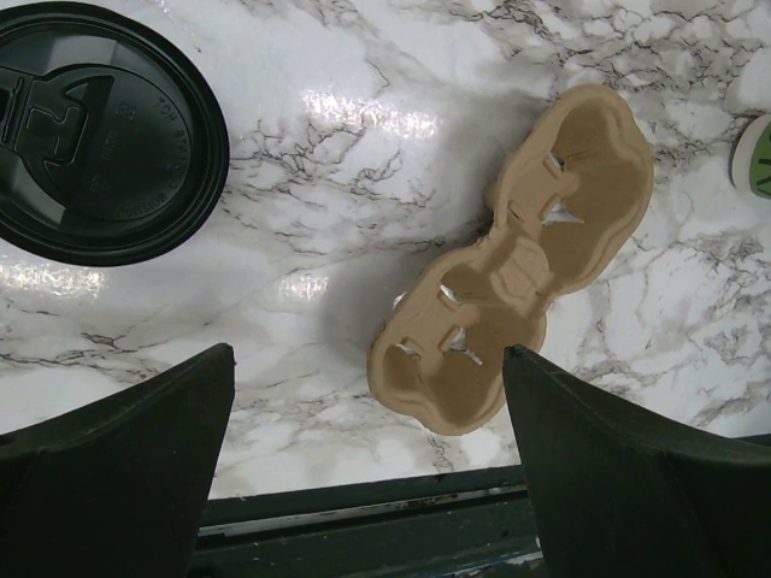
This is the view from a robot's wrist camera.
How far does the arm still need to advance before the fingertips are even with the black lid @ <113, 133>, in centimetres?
8.2 centimetres in the pointing direction.
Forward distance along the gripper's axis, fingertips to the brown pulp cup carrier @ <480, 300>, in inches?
Estimated 4.1 inches.
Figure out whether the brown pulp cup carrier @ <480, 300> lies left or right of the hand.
Going by the photo, right.
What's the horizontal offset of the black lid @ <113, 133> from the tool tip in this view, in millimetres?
Looks like 100 millimetres left.
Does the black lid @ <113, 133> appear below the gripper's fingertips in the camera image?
No.
